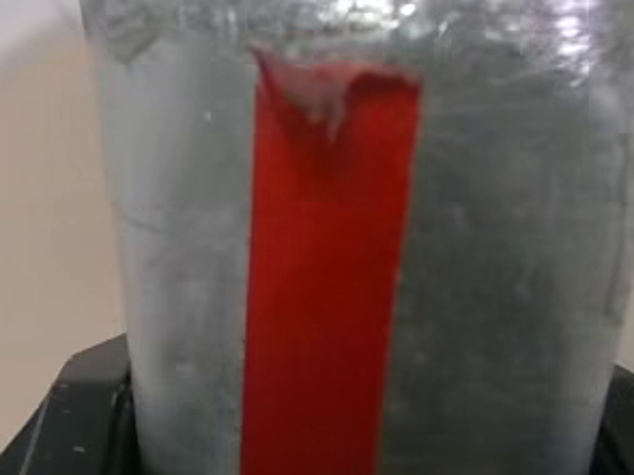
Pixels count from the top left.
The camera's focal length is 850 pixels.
> Could you tell me how far apart pixel (87, 366) and pixel (607, 132) really are?
around 4.8 cm
> What's the distance to pixel (607, 132) from the camera position?
around 5.9 cm
> Would you say pixel (226, 340) lies more than 3.4 cm from where the camera is?
yep
